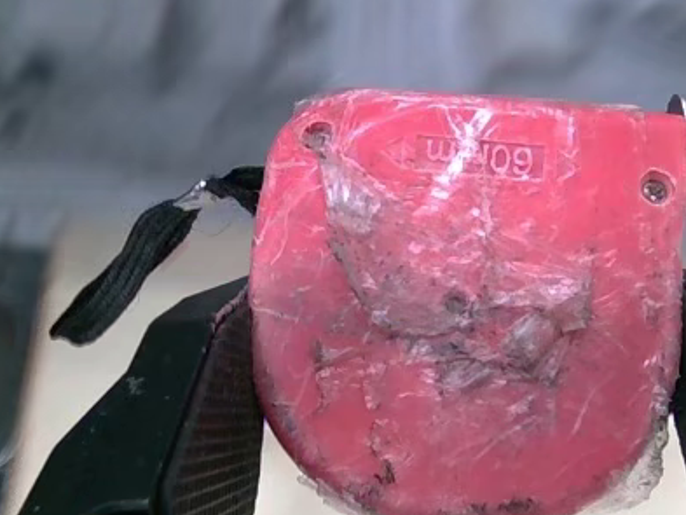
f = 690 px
nearer the camera, point 114,151 or point 449,322 ... Point 449,322
nearer the camera, point 297,56 or point 437,166 ... Point 437,166
nearer the camera, point 660,149 or point 185,11 ... Point 660,149
point 400,224 distance from viewpoint ... 8.5 centimetres
point 449,322 distance from point 297,56 ... 10.8 centimetres
3D dist point 114,151 to point 400,224 ... 10.8 centimetres
